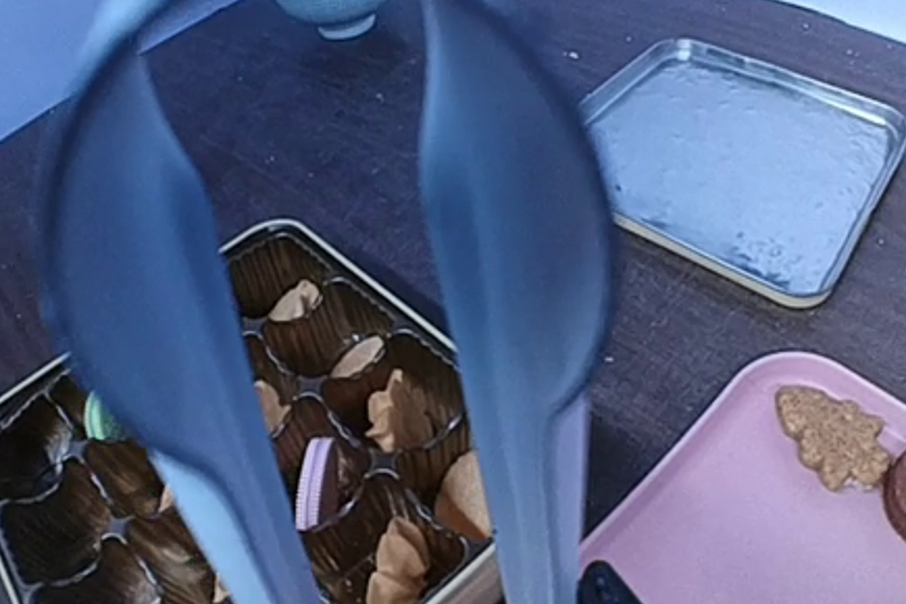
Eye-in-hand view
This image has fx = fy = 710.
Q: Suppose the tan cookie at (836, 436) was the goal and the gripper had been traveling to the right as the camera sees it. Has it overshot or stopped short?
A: Stopped short
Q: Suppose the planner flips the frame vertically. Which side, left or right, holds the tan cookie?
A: Right
